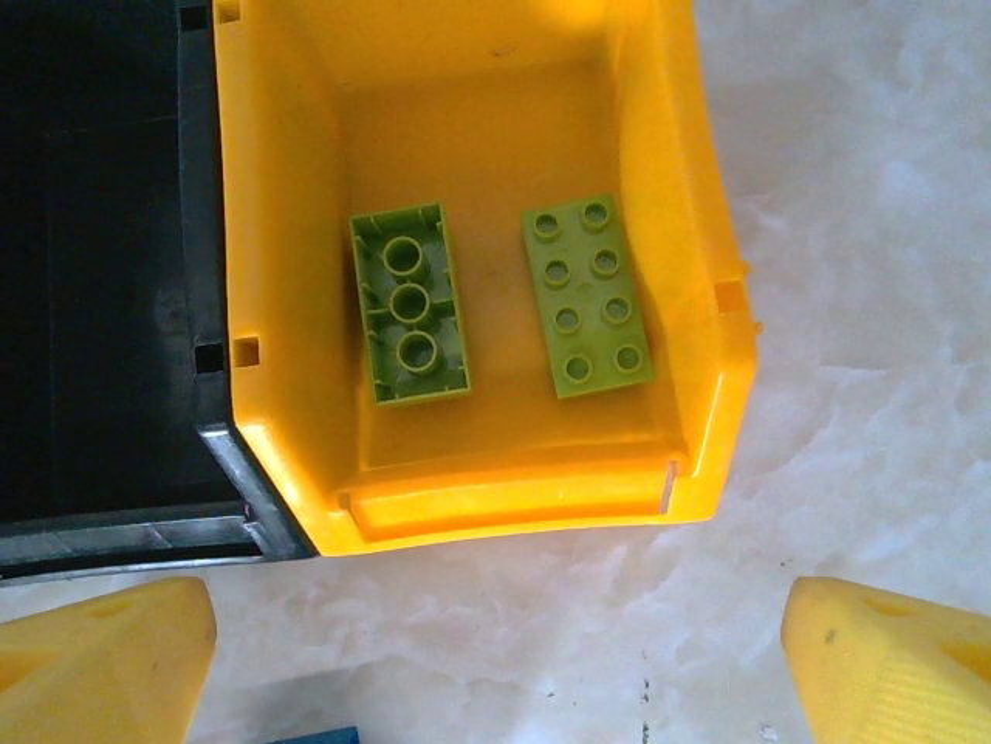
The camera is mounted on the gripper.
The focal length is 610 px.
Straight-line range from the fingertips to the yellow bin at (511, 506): 0.084 metres.
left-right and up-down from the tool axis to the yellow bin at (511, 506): 0.004 metres to the right and 0.038 metres down.
